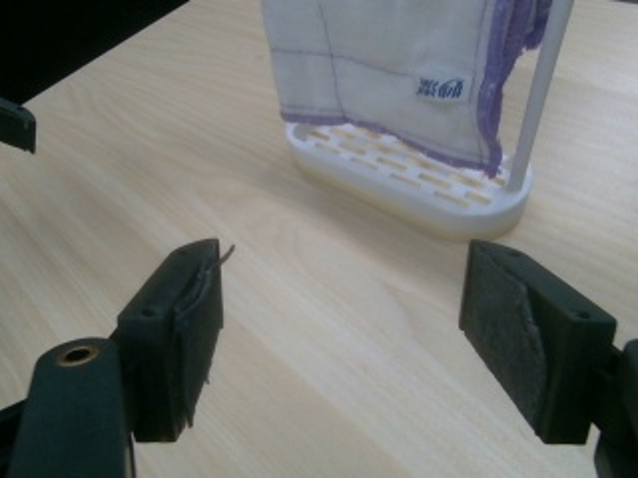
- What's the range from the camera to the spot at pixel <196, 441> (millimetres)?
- 212 millimetres
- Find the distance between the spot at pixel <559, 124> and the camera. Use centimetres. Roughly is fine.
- 30 centimetres
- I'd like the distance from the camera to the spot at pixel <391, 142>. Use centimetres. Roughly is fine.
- 30 centimetres
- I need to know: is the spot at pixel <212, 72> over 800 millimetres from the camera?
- no
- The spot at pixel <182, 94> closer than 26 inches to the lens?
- yes
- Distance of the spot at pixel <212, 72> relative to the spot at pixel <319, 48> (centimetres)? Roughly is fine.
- 23 centimetres
